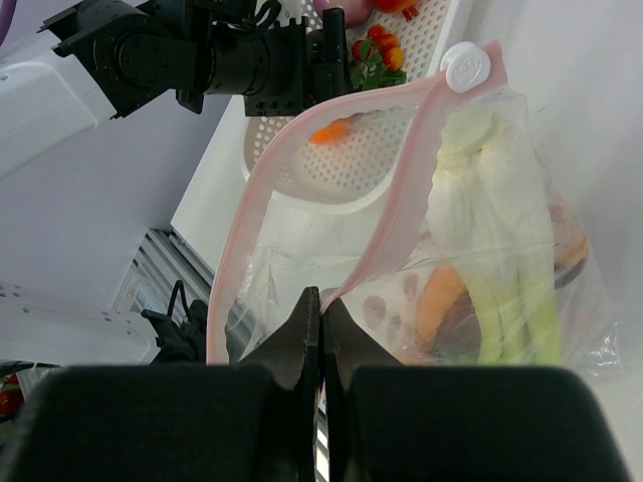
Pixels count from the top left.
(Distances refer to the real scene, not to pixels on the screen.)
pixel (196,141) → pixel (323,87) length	0.405 m.
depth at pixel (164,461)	0.030 m.
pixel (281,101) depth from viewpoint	0.408 m.
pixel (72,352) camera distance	0.386 m.
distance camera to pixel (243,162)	0.503 m.
